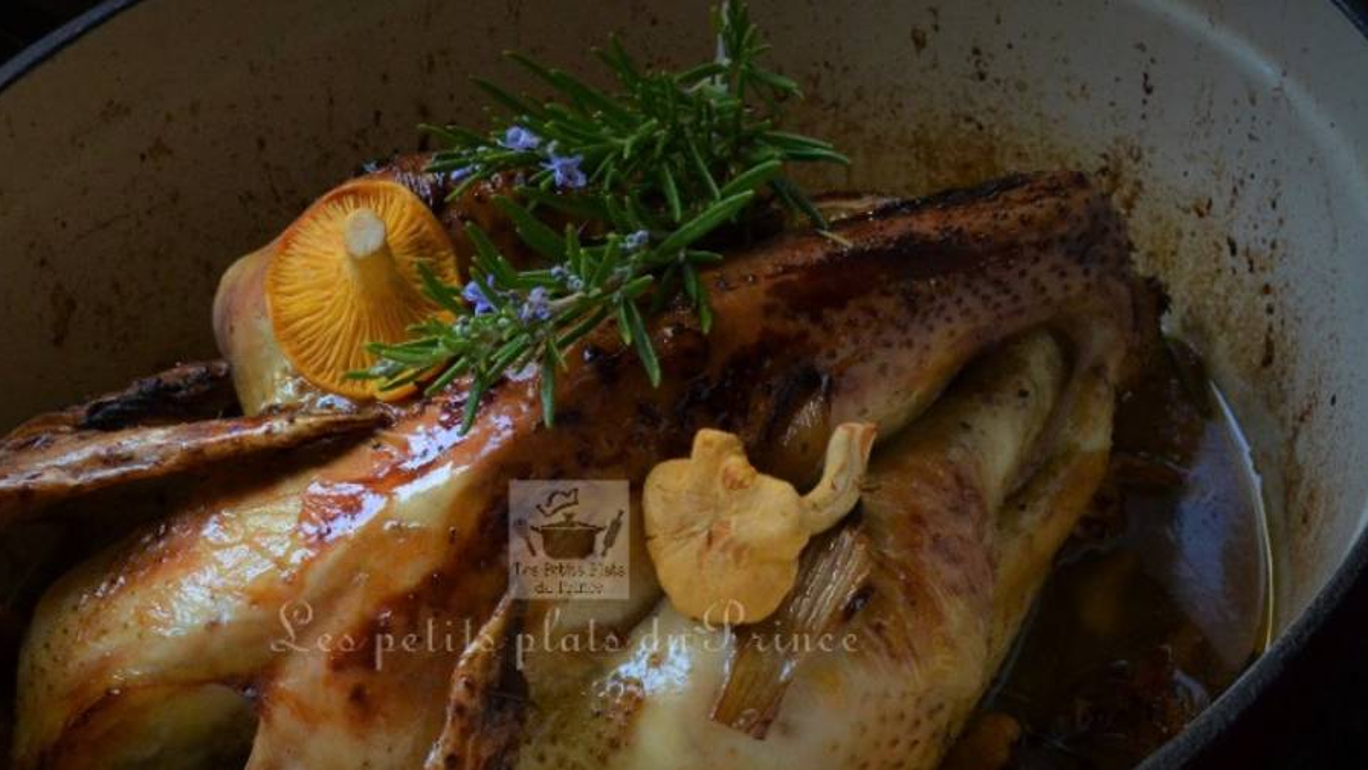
[request] Looking at this picture, how long is the orange chanterelle mushroom at pixel [741, 521] (cm)? Format: JSON
[reply] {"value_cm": 4.5}
[request] The rosemary sprig — depth (cm)? Format: JSON
[reply] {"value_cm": 55.8}
[request] Give your best guess for how wide the orange chanterelle mushroom at pixel [741, 521] is. Answer in cm. Format: JSON
[reply] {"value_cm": 3.1}
[request] To pick up the rosemary sprig, how wide is it across (cm)? Format: JSON
[reply] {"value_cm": 5.9}
